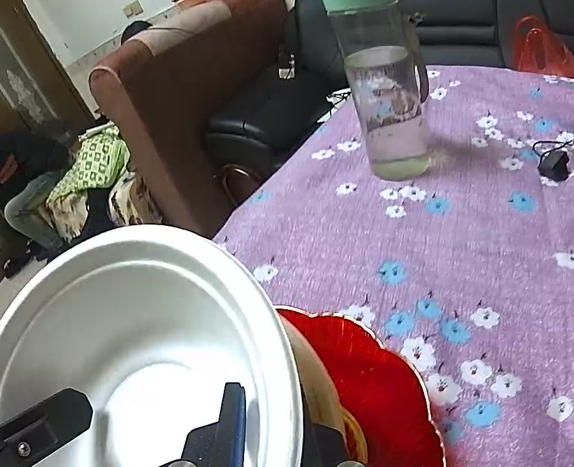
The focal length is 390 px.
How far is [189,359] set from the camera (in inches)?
5.40

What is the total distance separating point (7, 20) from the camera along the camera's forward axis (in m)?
2.09

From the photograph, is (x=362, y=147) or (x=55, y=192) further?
(x=55, y=192)

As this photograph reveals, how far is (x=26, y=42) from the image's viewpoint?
226.5cm

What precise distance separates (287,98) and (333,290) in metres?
1.15

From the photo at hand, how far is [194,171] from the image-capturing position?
1.37 m

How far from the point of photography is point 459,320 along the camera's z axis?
24.8 cm

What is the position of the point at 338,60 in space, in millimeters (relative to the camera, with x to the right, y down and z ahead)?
(204, -666, 1389)

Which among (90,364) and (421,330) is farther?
(421,330)

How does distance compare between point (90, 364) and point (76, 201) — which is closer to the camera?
point (90, 364)

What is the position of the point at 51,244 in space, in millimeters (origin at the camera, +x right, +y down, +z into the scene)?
(-1417, 26, 2063)

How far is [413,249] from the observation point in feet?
1.01

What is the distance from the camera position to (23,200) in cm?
183.0

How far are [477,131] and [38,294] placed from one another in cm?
45.3

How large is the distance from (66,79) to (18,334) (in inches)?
129.14

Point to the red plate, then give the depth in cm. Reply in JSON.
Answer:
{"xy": [377, 387], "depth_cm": 20.4}

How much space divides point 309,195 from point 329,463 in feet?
1.11

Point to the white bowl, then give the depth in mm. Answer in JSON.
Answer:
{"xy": [134, 380], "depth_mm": 142}

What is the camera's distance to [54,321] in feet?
0.43

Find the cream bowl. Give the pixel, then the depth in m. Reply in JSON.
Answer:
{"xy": [318, 380], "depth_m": 0.111}
